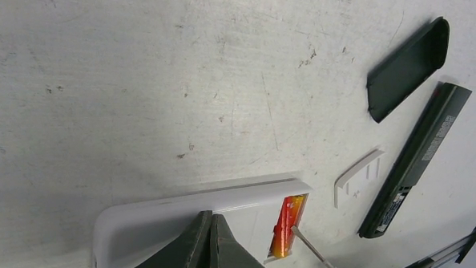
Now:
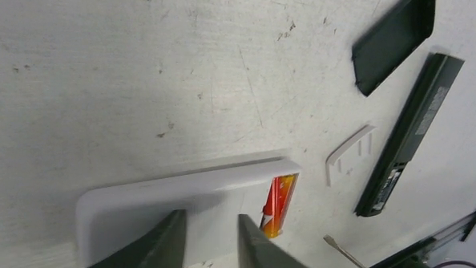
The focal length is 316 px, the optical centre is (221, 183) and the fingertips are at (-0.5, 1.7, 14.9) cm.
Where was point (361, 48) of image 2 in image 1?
[376, 76]
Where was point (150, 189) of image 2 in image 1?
[168, 209]
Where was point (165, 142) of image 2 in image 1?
[184, 162]
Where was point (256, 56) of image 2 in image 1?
[277, 82]
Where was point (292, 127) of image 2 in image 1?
[306, 150]
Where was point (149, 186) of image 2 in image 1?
[167, 206]
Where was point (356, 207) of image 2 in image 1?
[359, 228]
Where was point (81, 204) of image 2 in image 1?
[100, 220]
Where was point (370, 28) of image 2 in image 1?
[386, 58]
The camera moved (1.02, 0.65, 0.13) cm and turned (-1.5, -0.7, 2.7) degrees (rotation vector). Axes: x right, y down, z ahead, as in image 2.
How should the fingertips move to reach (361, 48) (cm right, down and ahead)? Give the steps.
Same point in image 1: (376, 76)
Lens distortion: small
With the camera's turn undone = (376, 76) rotated by (1.5, 0.7, -2.7) degrees = (377, 59)
Disparity in x = 377 − 361 = 16 px
Pixels from centre = 377 − 221 = 156 px
Depth = (focal length × move right − pixels from centre × move ahead) ÷ disparity = (316 × 1.02 − 156 × 0.13) ÷ 16 = (322.32 − 20.28) ÷ 16 = 302.04 ÷ 16 = 18.9 cm
Right of the camera = (x − centre x) × depth ÷ focal length = (361 − 221) × 18.9 ÷ 316 = 8.4 cm
Down from the camera = (y − centre y) × depth ÷ focal length = (48 − 183) × 18.9 ÷ 316 = -8.1 cm
Offset = (right, down, depth) − fingertips = (8.4, -8.1, 18.9) − (-0.5, 1.7, 14.9) = (8.9, -9.8, 4.0) cm
Between the fingers? no
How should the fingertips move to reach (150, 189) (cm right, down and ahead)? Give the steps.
Same point in image 1: (168, 209)
Lens distortion: small
With the camera's turn undone = (168, 209) rotated by (1.5, 0.7, -2.7) degrees = (173, 203)
Disparity in x = 173 − 150 = 23 px
Pixels from centre = 173 − 221 = -48 px
Depth = (focal length × move right − pixels from centre × move ahead) ÷ disparity = (316 × 1.02 − (-48) × 0.13) ÷ 23 = (322.32 − (-6.24)) ÷ 23 = 328.56 ÷ 23 = 14.3 cm
Right of the camera = (x − centre x) × depth ÷ focal length = (150 − 221) × 14.3 ÷ 316 = -3.2 cm
Down from the camera = (y − centre y) × depth ÷ focal length = (189 − 183) × 14.3 ÷ 316 = 0.3 cm
Offset = (right, down, depth) − fingertips = (-3.2, 0.3, 14.3) − (-0.5, 1.7, 14.9) = (-2.7, -1.4, -0.6) cm
Between the fingers? maybe
